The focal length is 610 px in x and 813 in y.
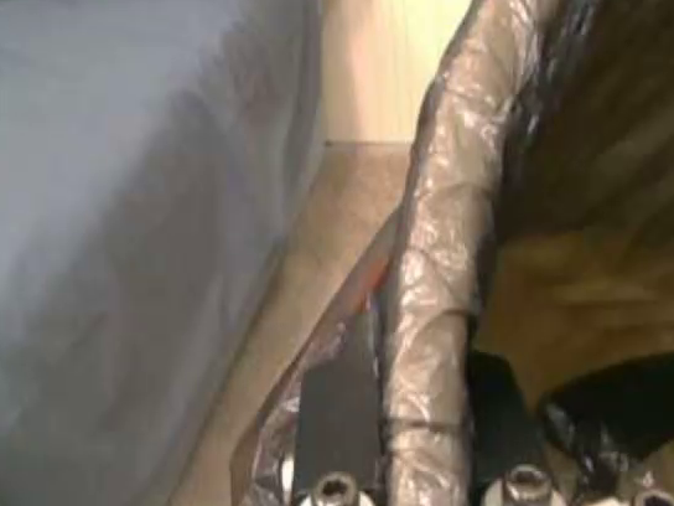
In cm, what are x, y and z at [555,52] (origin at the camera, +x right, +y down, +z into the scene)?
(5.0, -3.4, 14.3)

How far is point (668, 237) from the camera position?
21.7cm

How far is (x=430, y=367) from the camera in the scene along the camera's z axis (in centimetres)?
10.9

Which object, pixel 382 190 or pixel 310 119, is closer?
pixel 310 119

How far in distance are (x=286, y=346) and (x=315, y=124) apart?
0.233 meters

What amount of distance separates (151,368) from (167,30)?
27.5cm

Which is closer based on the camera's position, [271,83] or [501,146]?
[501,146]

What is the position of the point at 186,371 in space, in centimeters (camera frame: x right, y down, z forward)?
(-13.6, 8.1, 55.0)

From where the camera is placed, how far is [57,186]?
47.5 cm

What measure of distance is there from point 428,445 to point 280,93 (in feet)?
2.092

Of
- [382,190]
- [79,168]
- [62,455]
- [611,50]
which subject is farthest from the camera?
[382,190]

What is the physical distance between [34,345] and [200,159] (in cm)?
21.2

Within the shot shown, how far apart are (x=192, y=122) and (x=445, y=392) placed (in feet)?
1.615

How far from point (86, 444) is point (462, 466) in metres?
0.396

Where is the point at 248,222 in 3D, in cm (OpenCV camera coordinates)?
(-9.3, -2.2, 64.7)

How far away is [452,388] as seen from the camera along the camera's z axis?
107 millimetres

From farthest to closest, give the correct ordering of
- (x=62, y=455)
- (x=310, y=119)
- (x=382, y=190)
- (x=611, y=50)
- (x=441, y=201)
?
1. (x=382, y=190)
2. (x=310, y=119)
3. (x=62, y=455)
4. (x=611, y=50)
5. (x=441, y=201)

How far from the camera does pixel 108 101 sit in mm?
553

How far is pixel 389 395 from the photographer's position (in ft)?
0.362

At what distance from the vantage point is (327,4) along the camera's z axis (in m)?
0.920

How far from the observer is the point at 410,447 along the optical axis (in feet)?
0.341

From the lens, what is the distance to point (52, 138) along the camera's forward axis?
20.58 inches

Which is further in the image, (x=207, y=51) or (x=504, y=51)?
(x=207, y=51)
